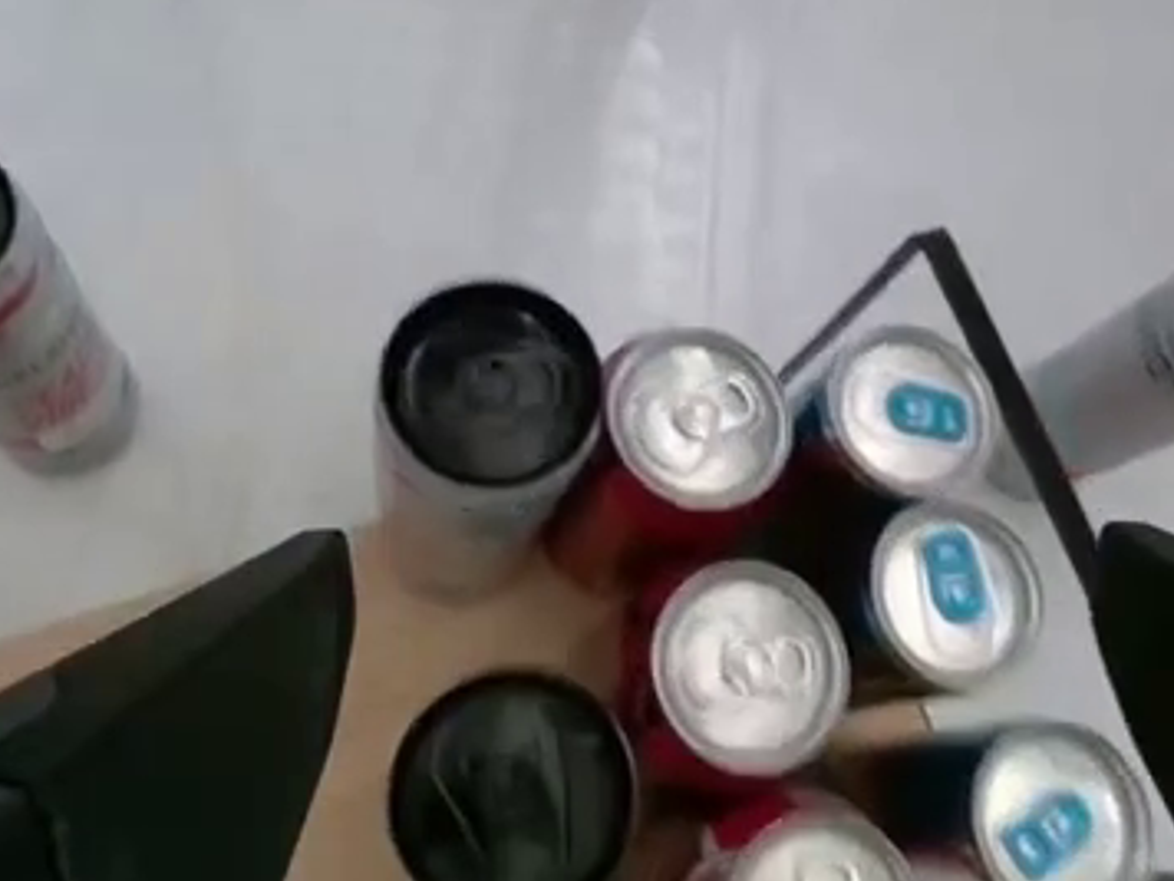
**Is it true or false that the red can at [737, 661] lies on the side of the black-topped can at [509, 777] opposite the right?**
False

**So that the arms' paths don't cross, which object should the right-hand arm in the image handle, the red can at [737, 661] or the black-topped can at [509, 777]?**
The red can

